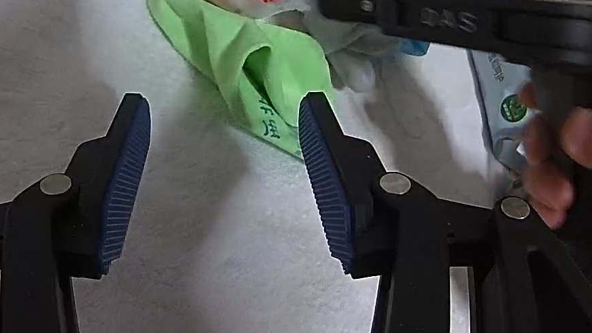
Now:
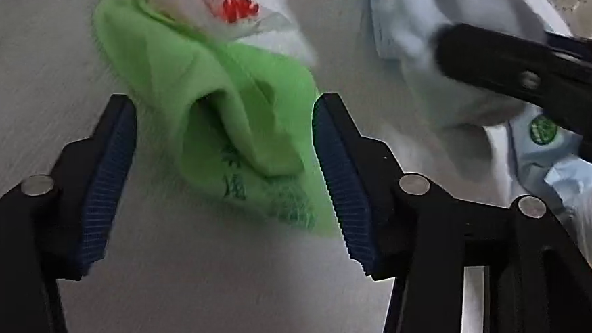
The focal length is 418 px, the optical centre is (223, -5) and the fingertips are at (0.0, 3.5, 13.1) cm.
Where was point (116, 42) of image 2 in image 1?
[173, 22]
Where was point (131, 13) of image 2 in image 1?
out of view
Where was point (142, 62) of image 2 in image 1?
[199, 35]
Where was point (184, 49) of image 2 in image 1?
[232, 22]
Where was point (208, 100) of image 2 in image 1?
[251, 59]
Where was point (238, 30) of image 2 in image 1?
[270, 9]
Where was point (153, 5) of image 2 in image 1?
out of view
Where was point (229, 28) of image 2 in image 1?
[264, 6]
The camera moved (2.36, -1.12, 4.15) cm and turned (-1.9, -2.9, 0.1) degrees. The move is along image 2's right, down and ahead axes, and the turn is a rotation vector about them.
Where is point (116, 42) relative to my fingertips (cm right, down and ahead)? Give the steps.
Match in image 1: (173, 22)
Lens distortion: small
With the camera's turn undone = (173, 22) rotated by (1.9, 2.9, -0.1) degrees = (194, 8)
Parallax in x = 194 - 116 = 78 px
Pixels from centre = 194 - 223 = -29 px
Depth = (focal length * move right - pixels from centre * move ahead) / parallax = (418 * 2.36 - (-29) * 4.15) / 78 = (986.48 - (-120.35)) / 78 = 1106.83 / 78 = 14.2 cm
Right of the camera = (x - centre x) * depth / focal length = (116 - 223) * 14.2 / 418 = -3.6 cm
Down from the camera = (y - centre y) * depth / focal length = (42 - (-5)) * 14.2 / 418 = 1.6 cm
Offset = (right, down, depth) - fingertips = (-3.6, 1.6, 14.2) - (0.0, 3.5, 13.1) = (-3.6, -1.9, 1.1) cm
Would closing now pinch that exact spot? no
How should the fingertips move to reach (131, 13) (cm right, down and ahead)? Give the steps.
Match in image 1: out of view, so can't triangulate
Depth ~ 14.1 cm
Right of the camera = (x - centre x) * depth / focal length = (131 - 223) * 14.1 / 418 = -3.1 cm
Down from the camera = (y - centre y) * depth / focal length = (13 - (-5)) * 14.1 / 418 = 0.6 cm
Offset = (right, down, depth) - fingertips = (-3.1, 0.6, 14.1) - (0.0, 3.5, 13.1) = (-3.1, -2.9, 1.0) cm
Would closing now pinch that exact spot? no
